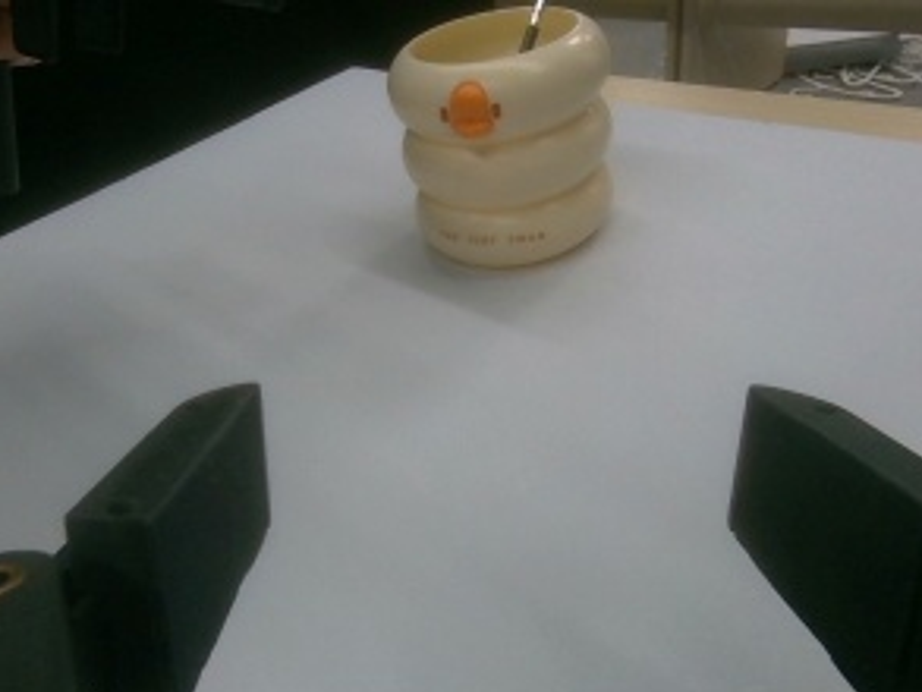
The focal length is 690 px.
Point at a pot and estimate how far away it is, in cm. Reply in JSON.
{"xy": [505, 133], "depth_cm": 29.0}
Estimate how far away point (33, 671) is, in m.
0.05
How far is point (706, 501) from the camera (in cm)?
22.0
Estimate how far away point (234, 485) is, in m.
0.08
